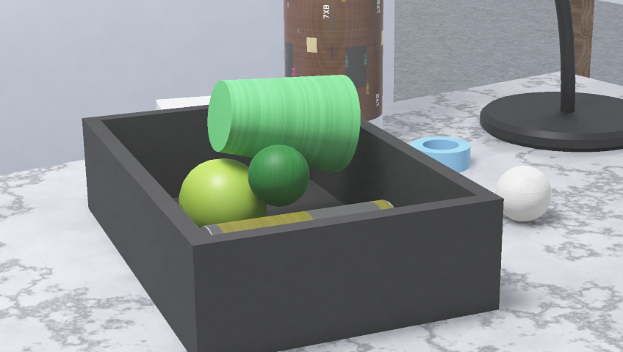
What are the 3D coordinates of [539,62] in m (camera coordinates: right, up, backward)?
(0.991, 0.493, -5.096)

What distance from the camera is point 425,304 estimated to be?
0.725 m

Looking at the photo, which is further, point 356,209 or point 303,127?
point 303,127

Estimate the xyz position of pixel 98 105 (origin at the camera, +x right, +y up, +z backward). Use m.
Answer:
(-0.260, 0.086, -1.435)

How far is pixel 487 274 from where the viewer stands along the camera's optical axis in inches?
29.01

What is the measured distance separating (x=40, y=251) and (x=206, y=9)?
2.261ft

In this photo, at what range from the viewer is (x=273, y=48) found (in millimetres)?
1558

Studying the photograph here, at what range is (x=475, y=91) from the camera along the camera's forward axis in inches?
51.25

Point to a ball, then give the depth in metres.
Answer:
[278, 175], 0.789 metres

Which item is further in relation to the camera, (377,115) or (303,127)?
(377,115)

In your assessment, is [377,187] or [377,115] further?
[377,115]

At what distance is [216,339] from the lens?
67.6 cm

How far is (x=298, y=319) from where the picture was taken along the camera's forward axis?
693 mm

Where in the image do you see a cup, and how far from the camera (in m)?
(287, 118), 0.813 m

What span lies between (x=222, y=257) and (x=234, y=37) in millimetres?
888

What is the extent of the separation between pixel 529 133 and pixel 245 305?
48.6 centimetres

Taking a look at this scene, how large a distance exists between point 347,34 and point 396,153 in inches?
7.88

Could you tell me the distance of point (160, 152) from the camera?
0.938 meters

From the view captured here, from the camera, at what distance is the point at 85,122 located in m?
0.906
